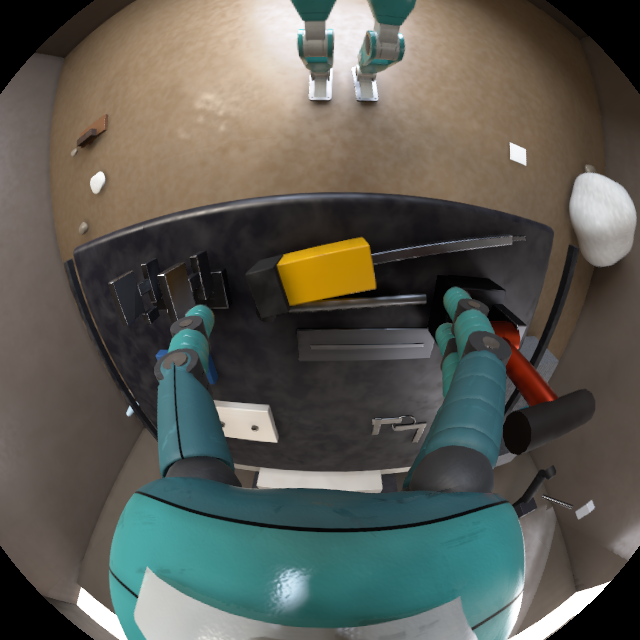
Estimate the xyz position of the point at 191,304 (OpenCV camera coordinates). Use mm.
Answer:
(-149, -18, 246)

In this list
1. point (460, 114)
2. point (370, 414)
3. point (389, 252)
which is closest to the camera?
point (389, 252)

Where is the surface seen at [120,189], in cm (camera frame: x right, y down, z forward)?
(-117.5, -76.9, 88.1)

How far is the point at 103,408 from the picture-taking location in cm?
151.6

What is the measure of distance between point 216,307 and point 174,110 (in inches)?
49.68

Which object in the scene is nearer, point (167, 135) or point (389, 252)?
point (389, 252)

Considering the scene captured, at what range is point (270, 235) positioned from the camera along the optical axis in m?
0.284

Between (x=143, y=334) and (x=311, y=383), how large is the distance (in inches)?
13.58

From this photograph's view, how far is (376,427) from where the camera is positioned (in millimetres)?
460

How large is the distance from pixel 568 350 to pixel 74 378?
441.3cm

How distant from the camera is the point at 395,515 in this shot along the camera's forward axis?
1.00 inches

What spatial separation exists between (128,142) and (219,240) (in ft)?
4.546

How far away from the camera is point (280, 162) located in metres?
0.876

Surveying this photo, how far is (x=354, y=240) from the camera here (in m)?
0.271

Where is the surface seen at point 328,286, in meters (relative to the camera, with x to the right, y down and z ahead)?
(0.009, -0.037, 0.261)

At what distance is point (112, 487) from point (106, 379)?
118.2 centimetres

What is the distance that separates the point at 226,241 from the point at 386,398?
1.257 ft

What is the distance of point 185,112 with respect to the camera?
2.327 ft

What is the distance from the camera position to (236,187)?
931mm

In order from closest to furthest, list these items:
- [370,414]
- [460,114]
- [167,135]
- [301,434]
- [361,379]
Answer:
[361,379]
[370,414]
[301,434]
[460,114]
[167,135]

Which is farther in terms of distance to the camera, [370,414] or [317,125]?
[317,125]

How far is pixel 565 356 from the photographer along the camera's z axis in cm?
129.6
